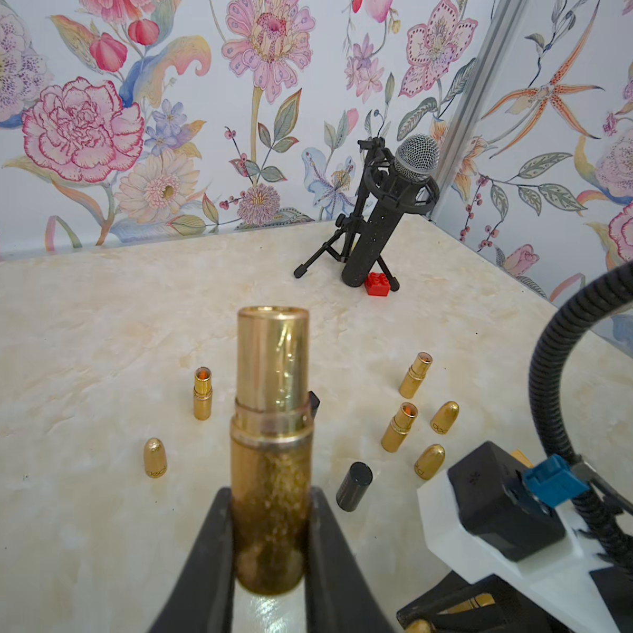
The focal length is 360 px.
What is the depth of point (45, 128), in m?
0.479
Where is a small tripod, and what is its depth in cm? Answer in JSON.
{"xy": [380, 156], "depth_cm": 48.0}
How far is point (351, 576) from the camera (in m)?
0.065
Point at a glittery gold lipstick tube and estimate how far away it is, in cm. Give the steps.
Location: (271, 423)
Edges: (264, 594), (277, 307)
Apparent size = √((277 - 264)² + (594 - 307)²) = 287 px
Actual size ≈ 6.3 cm
Distance from the camera = focal length · actual size / apparent size = 360 · 6.3 / 287 = 7.9 cm
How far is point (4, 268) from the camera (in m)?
0.498
